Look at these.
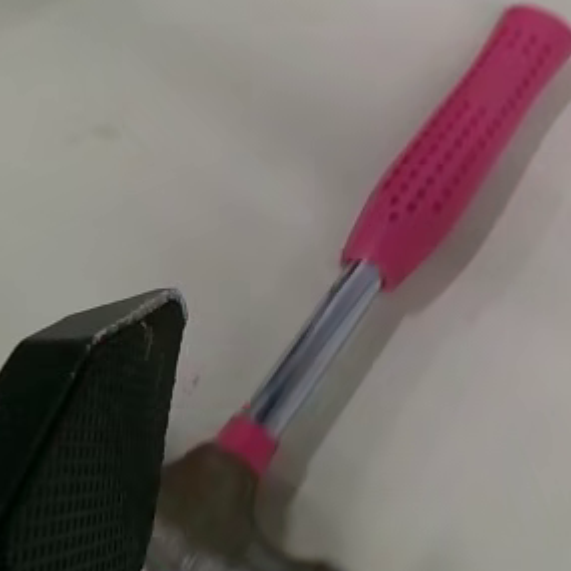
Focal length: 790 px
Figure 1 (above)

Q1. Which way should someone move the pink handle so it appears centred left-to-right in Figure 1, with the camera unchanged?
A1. Left.

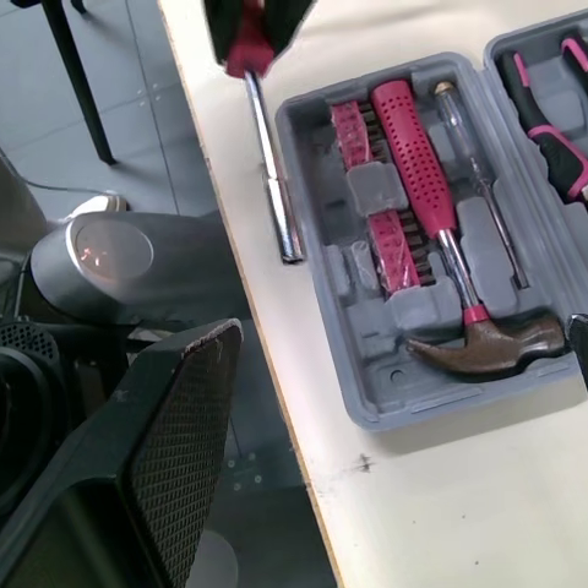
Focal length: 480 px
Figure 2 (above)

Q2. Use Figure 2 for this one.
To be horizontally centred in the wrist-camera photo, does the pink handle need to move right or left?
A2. Left.

